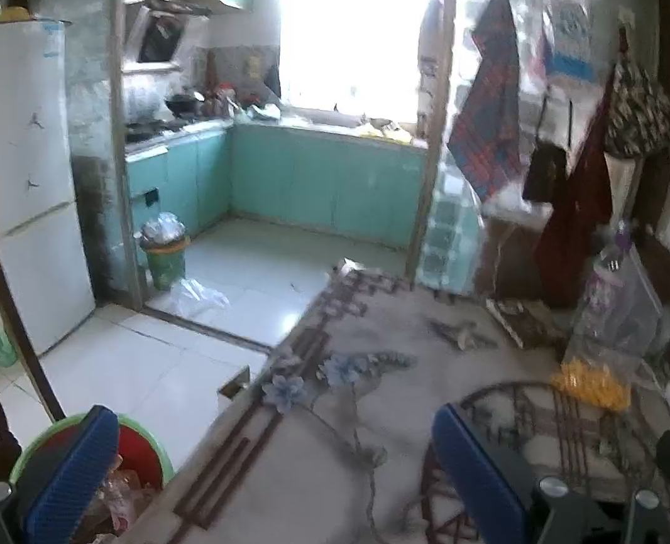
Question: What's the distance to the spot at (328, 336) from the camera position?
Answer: roughly 58.9 centimetres

